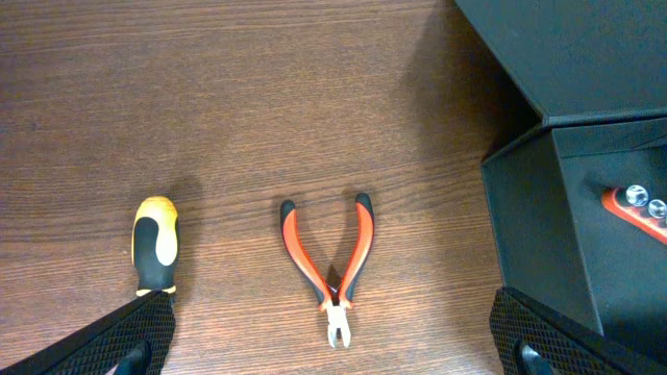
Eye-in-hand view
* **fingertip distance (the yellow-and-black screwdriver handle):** 7 in
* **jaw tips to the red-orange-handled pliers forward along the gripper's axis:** 4 in
